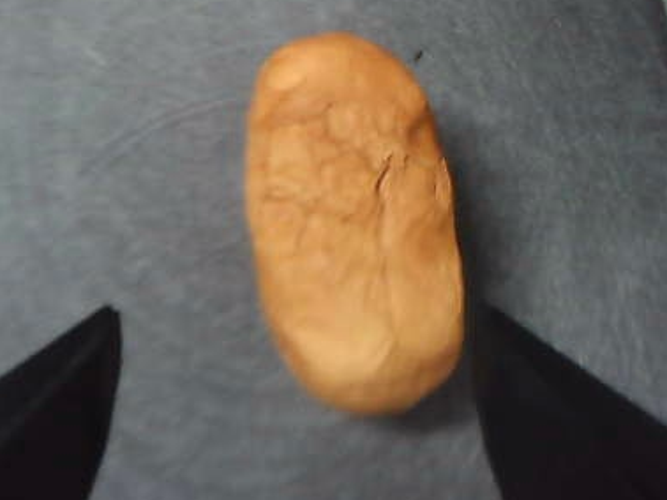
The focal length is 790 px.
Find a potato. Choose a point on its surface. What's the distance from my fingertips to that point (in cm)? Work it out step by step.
Where the fingertips would meet: at (299, 331), depth ≈ 12.3 cm
Potato: at (348, 216), depth ≈ 18.2 cm
Forward = object depth − fingertip depth = 18.2 − 12.3 = 5.9 cm
Right of the fingertips ≈ 1.2 cm
Down from the fingertips ≈ -1.2 cm
Distance = √(forward² + right² + down²) = √(5.9² + 1.2² + (-1.2)²) = 6.1 cm
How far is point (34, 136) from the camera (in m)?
0.238
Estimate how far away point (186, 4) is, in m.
0.252
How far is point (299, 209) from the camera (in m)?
0.185
